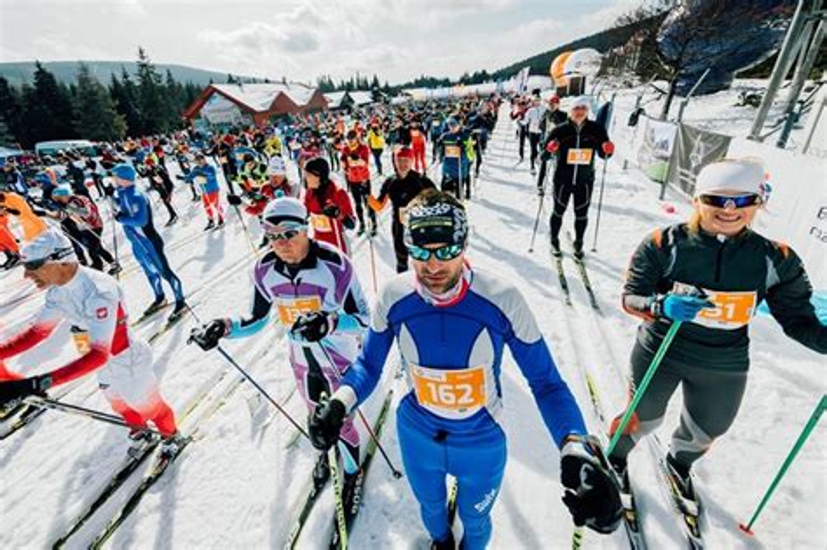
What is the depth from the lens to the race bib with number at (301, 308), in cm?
310.6
